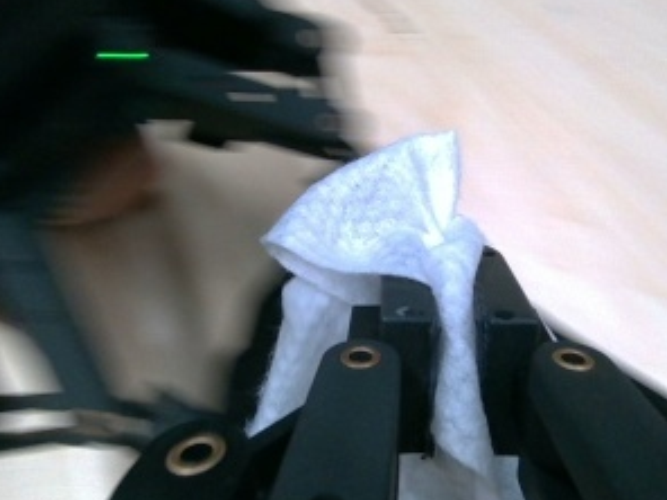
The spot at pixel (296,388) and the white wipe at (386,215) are 4 centimetres apart.
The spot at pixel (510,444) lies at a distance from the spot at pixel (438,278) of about 3 centimetres.
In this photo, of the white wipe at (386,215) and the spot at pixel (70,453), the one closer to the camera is the white wipe at (386,215).
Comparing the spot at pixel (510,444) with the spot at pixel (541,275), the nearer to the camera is the spot at pixel (510,444).
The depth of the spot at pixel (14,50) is 10 centimetres.
